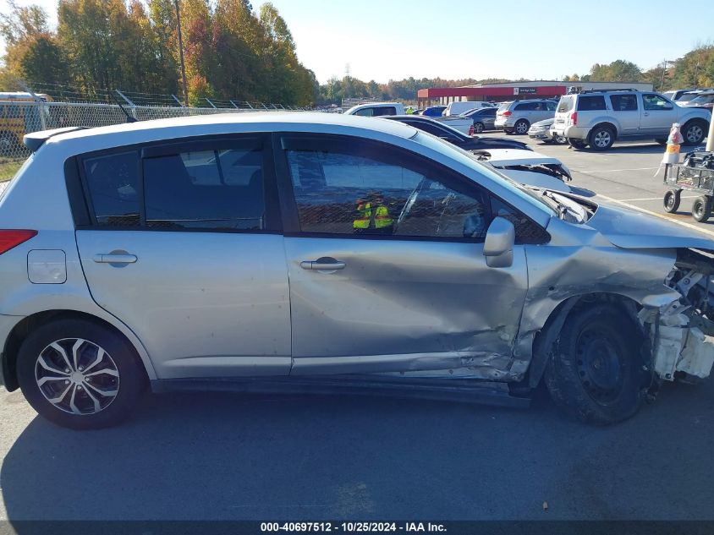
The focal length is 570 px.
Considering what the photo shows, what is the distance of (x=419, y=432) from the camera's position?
11.2ft

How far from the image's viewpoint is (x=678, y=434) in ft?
10.9

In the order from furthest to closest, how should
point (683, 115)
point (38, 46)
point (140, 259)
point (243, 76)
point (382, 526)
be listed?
1. point (243, 76)
2. point (38, 46)
3. point (683, 115)
4. point (140, 259)
5. point (382, 526)

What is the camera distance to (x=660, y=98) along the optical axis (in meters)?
19.8

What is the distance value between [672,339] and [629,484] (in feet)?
3.28

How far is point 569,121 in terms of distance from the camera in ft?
65.1

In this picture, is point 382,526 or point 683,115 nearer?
point 382,526

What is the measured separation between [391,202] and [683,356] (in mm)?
2058

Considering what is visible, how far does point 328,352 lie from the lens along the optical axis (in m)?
3.33

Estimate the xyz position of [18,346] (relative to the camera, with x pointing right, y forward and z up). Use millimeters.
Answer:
(-2026, 3404, -470)

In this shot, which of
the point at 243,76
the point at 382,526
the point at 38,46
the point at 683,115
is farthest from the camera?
the point at 243,76

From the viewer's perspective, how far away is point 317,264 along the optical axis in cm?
317

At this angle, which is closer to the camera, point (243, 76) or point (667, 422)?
point (667, 422)

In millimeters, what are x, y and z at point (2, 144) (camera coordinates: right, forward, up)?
(-7563, 12131, 2632)

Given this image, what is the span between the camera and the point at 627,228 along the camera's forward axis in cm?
341

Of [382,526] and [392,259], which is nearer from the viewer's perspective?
[382,526]

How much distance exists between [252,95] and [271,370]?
49578 millimetres

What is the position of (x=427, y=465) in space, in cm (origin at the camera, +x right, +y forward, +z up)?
(38, 309, -108)

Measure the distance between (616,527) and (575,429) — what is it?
31.7 inches

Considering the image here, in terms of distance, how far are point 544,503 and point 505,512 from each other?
0.21 meters

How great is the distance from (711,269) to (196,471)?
128 inches

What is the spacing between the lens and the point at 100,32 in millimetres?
43389

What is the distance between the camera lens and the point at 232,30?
160 ft
